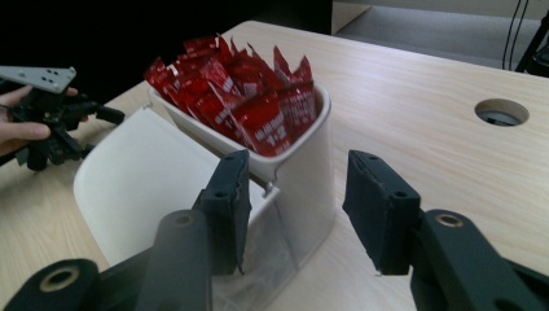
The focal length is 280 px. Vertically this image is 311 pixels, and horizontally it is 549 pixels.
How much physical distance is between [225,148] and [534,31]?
67.38 inches

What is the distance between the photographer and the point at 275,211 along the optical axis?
0.173 m

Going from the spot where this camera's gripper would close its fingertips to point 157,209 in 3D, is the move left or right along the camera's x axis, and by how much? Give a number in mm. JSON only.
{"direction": "left", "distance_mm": 82}

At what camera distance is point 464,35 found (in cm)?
169.4

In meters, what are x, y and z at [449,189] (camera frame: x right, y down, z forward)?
(0.169, 0.033, 0.268)

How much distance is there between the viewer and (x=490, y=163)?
10.94 inches

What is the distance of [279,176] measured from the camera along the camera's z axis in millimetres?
157

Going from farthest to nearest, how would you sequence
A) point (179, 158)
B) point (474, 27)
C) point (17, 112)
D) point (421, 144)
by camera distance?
point (474, 27) → point (17, 112) → point (421, 144) → point (179, 158)

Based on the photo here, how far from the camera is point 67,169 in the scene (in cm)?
42.4

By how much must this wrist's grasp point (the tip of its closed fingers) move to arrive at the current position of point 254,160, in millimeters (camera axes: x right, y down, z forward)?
(-20, -4, 46)

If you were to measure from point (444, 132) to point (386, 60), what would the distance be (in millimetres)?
179

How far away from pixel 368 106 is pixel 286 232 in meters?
0.245

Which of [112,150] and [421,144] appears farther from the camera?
[421,144]

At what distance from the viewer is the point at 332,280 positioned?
235mm

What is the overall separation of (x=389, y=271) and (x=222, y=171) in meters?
0.057

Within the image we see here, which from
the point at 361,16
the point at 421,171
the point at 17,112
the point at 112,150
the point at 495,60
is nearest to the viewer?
the point at 112,150

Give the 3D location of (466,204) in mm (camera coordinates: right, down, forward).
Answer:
(176, 45, 255)

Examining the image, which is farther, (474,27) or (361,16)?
(361,16)

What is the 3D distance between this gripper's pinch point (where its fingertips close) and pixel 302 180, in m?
0.065

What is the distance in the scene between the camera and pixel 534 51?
785 mm

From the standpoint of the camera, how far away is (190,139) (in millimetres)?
207

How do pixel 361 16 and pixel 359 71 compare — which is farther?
pixel 361 16

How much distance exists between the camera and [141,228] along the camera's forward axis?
0.557ft

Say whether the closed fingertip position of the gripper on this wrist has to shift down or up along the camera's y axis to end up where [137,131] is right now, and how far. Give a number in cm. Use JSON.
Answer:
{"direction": "up", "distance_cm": 2.6}

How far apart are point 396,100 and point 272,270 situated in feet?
0.922

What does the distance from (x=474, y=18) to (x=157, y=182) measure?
2284 mm

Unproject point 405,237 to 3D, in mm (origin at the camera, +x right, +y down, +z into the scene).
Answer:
(35, 22, 75)
